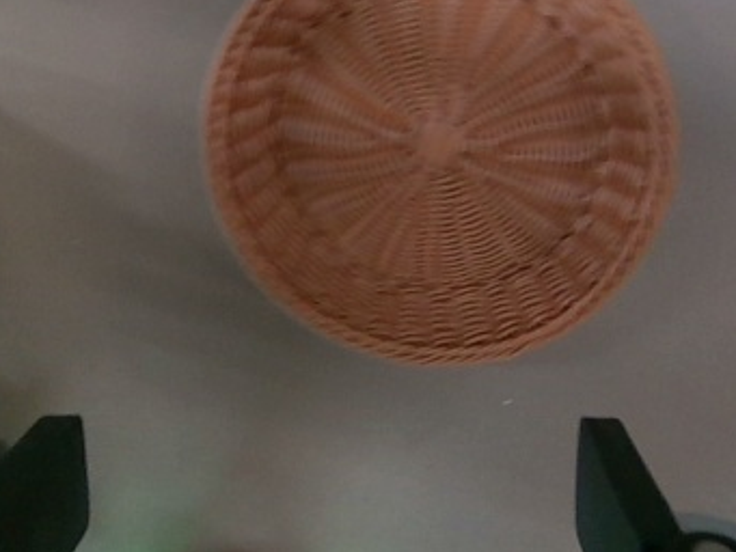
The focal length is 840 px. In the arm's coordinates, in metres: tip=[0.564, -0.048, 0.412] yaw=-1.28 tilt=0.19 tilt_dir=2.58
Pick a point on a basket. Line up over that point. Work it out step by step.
Basket: at (445, 119)
Where the gripper would land: (465, 67)
Error right in the image ≈ -0.013 m
Error up in the image ≈ -0.035 m
Image right, in the arm's axes = (cos(yaw), sin(yaw)) = (cos(-1.28), sin(-1.28)) = (0.287, -0.958)
Image up, in the arm's axes = (-sin(yaw), cos(yaw)) = (0.958, 0.287)
Move = error right × image right + error up × image up = -0.013 × (0.287, -0.958) + (-0.035) × (0.958, 0.287) = (-0.037, 0.002) m
Target = tip + move = (0.564, -0.048) + (-0.037, 0.002) = (0.527, -0.046) m
Length of the move = √((-0.037)² + 0.002²) = 0.037 m
Lined up already (within 0.02 m)? 0.037 ≥ 0.02, so no
